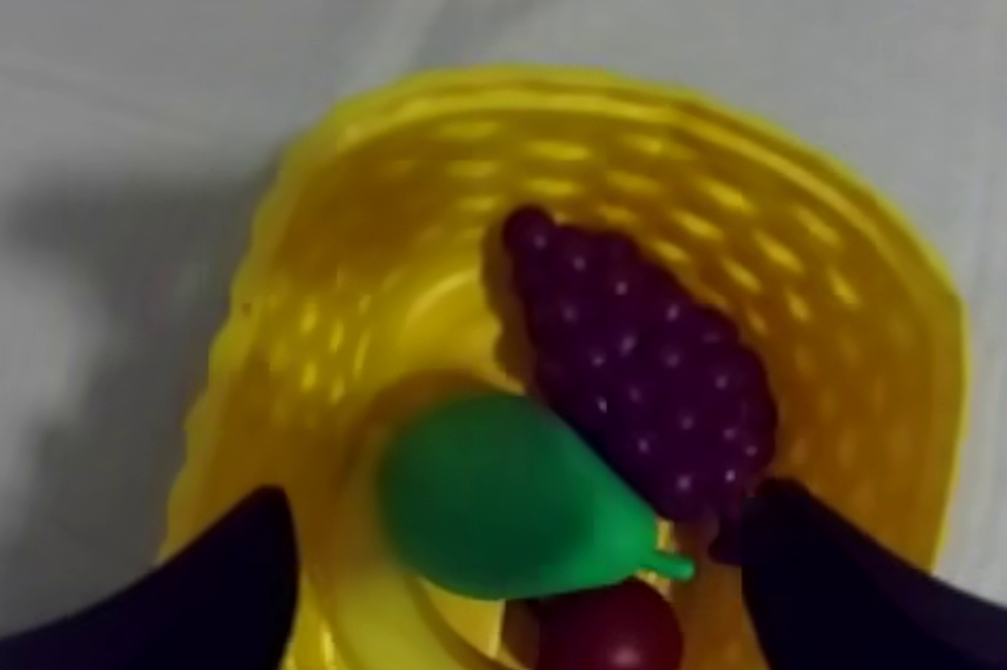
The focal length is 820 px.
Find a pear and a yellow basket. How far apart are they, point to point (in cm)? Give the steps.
Pear: at (504, 502), depth ≈ 23.3 cm
Yellow basket: at (852, 268), depth ≈ 22.9 cm
Offset in the image plane ≈ 12.5 cm
Depth offset = 23.3 − 22.9 = 0.4 cm
Total distance = √(offset in the image plane² + depth offset²) = √(12.5² + 0.4²) = 12.5 cm
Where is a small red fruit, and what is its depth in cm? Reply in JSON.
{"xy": [609, 631], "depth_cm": 23.7}
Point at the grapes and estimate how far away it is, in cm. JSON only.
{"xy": [641, 365], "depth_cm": 25.1}
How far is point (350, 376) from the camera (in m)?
0.27
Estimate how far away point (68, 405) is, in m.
0.29
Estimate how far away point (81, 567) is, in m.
0.28
